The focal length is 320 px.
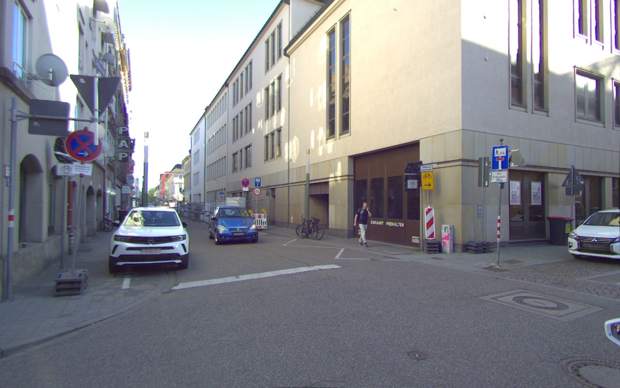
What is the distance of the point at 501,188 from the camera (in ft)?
38.2

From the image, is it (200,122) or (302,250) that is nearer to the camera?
(302,250)

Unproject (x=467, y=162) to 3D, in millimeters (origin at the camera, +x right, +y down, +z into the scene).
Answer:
(5262, -1098, 10822)

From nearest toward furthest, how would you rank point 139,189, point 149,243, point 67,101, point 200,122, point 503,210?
1. point 149,243
2. point 67,101
3. point 503,210
4. point 139,189
5. point 200,122

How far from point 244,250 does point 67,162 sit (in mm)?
5455

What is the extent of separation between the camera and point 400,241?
13.6 meters

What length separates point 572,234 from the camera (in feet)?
31.6

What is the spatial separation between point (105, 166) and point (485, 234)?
863 inches

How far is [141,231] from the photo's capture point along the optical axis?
7.48m

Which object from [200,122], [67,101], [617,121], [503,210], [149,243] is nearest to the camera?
[149,243]

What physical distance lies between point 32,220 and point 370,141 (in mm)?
12165

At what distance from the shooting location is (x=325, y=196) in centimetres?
2144

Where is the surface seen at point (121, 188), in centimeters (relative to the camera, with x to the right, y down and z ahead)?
(-2052, -88, 3425)

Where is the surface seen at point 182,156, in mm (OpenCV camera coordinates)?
(-30553, -9076, 74974)

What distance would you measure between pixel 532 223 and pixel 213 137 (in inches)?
1676

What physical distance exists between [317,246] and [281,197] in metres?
12.6

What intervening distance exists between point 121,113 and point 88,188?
943 inches

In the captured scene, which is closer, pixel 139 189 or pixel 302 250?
pixel 302 250

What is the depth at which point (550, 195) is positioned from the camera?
1292 cm

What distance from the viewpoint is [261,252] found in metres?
10.5

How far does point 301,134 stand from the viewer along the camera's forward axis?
21.0 meters

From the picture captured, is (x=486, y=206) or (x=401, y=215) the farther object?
(x=401, y=215)

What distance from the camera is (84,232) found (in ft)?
51.4
